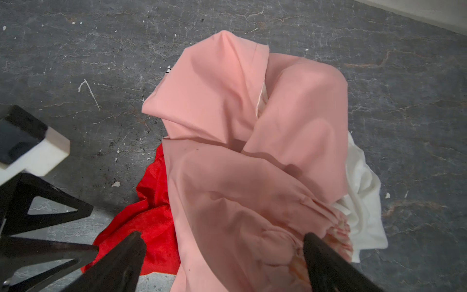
The pink cloth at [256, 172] on the left side of the tool? Nope
How far forward must the end effector still travel before its fingertips draw even with the pink cloth? No need to be exact. Use a full sentence. Only counting the approach direction, the pink cloth is forward of the fingertip plane by 64 millimeters.
